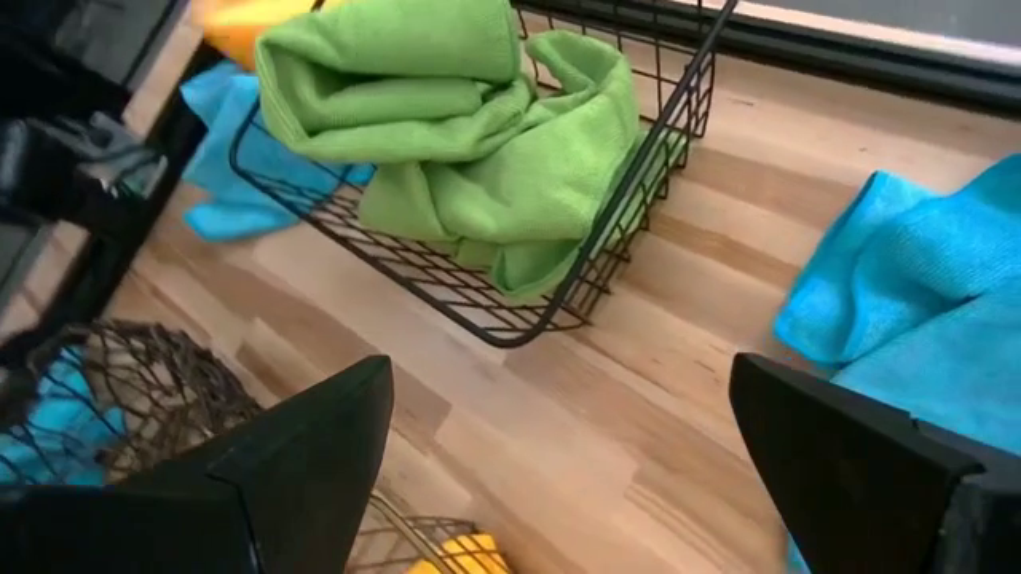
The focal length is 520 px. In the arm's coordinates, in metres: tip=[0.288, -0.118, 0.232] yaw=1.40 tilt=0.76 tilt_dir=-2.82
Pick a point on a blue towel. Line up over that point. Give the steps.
Blue towel: at (924, 303)
Going straight down, the gripper lands at: (700, 421)
Error right in the picture ≈ 0.120 m
Error up in the picture ≈ 0.056 m
Picture right, in the arm's axes = (cos(yaw), sin(yaw)) = (cos(1.40), sin(1.40)) = (0.170, 0.985)
Picture up, in the arm's axes = (-sin(yaw), cos(yaw)) = (-0.985, 0.170)
Move = error right · picture right + error up · picture up = 0.120 · (0.170, 0.985) + 0.056 · (-0.985, 0.170) = (-0.035, 0.128) m
New position = tip + move = (0.288, -0.118) + (-0.035, 0.128) = (0.253, 0.010) m
Length of the move = √((-0.035)² + 0.128²) = 0.133 m
Lined up already (within 0.02 m)? 0.133 ≥ 0.02, so no
